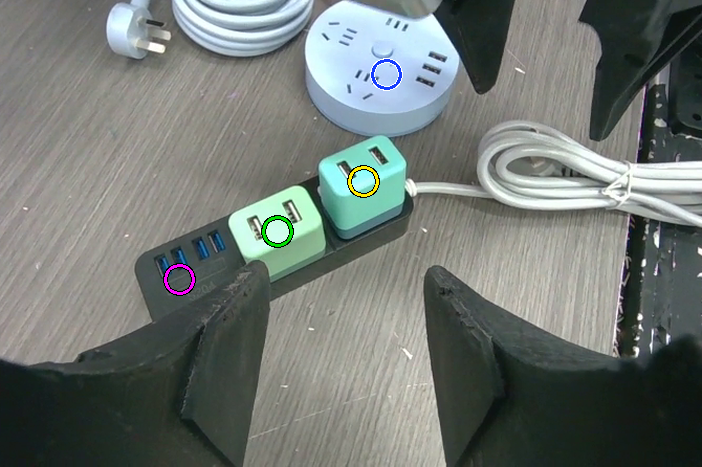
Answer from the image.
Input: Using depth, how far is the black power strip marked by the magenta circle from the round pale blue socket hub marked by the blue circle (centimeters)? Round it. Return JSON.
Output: {"answer_cm": 18}
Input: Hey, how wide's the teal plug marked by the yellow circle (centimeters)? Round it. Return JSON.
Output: {"answer_cm": 4}
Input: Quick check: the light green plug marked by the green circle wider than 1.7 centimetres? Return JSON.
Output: {"answer": true}
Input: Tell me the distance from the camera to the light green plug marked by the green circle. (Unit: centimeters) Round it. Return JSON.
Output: {"answer_cm": 21}
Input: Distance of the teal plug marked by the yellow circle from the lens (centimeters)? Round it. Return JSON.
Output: {"answer_cm": 22}
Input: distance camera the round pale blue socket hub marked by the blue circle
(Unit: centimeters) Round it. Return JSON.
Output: {"answer_cm": 31}
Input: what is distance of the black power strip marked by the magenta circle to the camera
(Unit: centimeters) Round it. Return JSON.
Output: {"answer_cm": 24}
